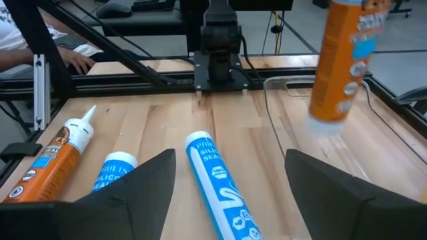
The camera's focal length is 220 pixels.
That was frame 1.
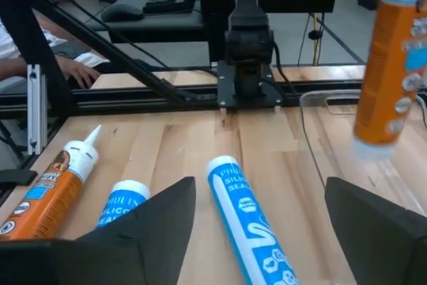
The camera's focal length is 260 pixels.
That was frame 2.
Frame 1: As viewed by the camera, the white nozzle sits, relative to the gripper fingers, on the left.
